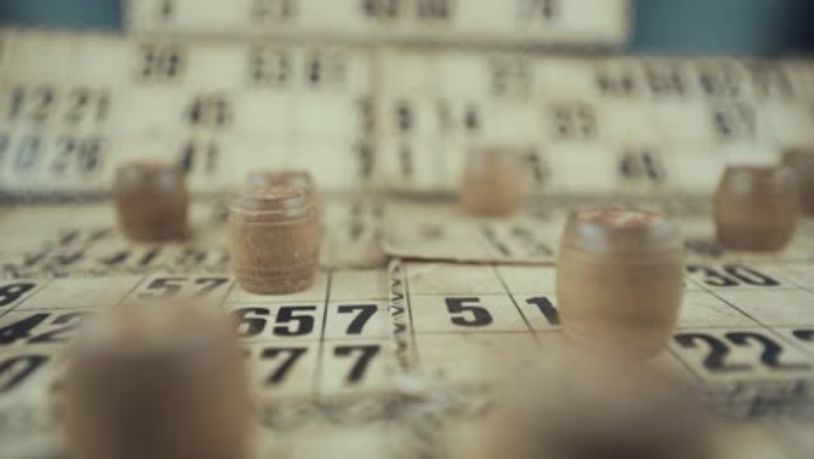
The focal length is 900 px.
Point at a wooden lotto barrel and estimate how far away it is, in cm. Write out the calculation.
Position in the image: (620, 280)
Edges: (616, 209), (623, 357)
Span in the image = √((623 − 616)² + (357 − 209)²) = 148 px
Actual span ≈ 2.7 cm
Distance from the camera = focal length × actual span / span in the image = 900 × 2.7 / 148 = 16.4 cm
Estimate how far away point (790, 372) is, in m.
0.166
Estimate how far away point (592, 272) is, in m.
0.165
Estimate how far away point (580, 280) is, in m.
0.167
